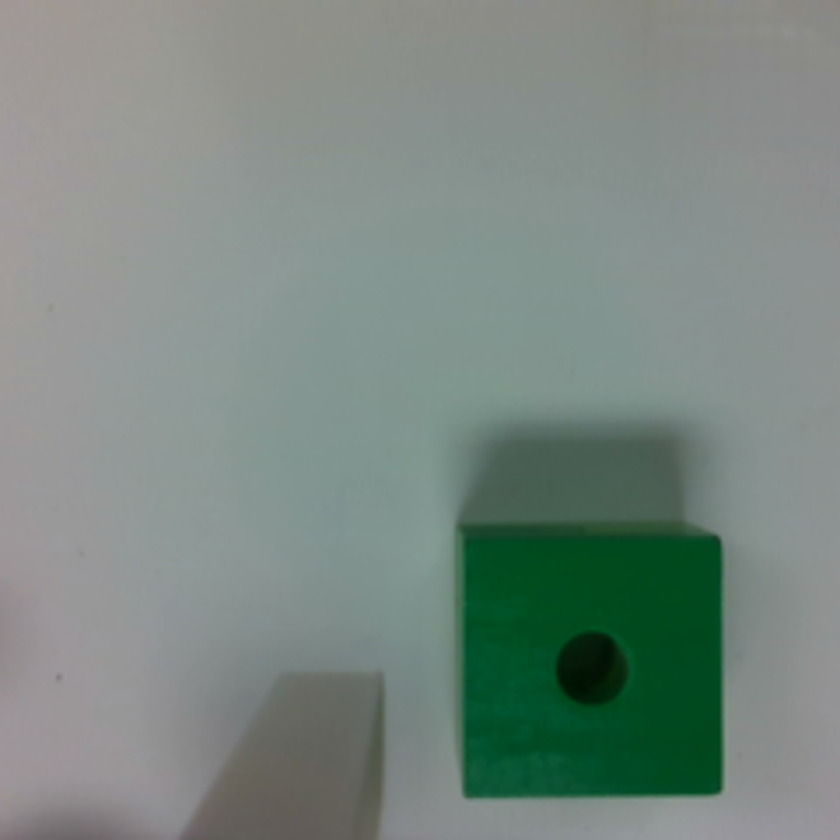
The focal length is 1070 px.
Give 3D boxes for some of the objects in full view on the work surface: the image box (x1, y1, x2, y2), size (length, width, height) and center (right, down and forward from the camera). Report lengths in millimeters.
green wooden cube: [458, 525, 724, 798], [61, 59, 30], [39, 55, 260] mm

